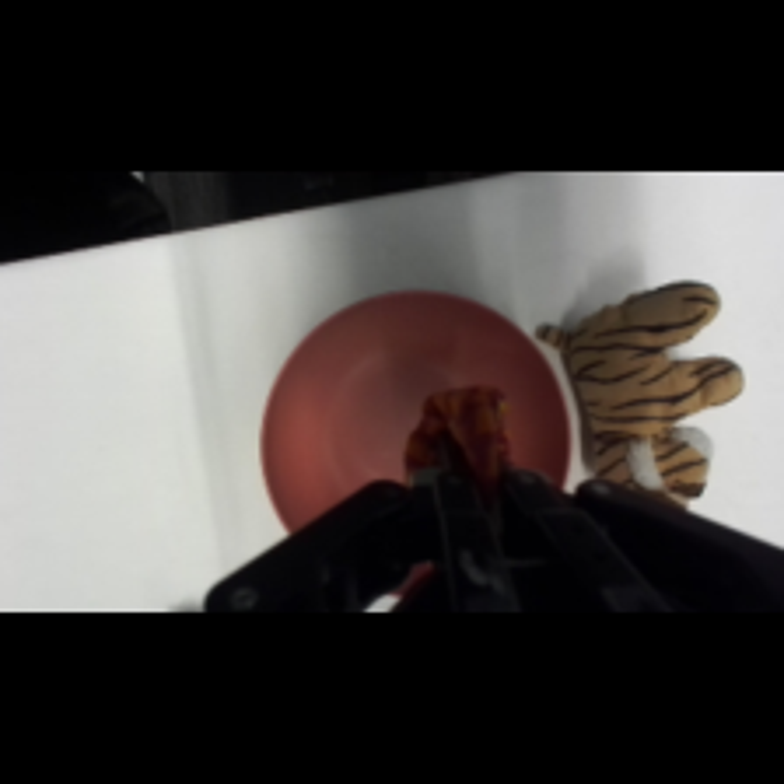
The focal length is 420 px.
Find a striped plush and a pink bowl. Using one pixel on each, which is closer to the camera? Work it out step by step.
Striped plush: pixel (645, 383), depth: about 23.9 cm
Pink bowl: pixel (351, 439), depth: about 29.3 cm
Comparison: 23.9 < 29.3
Answer: striped plush
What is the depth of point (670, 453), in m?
0.25
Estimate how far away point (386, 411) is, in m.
0.29
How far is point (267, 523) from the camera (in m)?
0.30
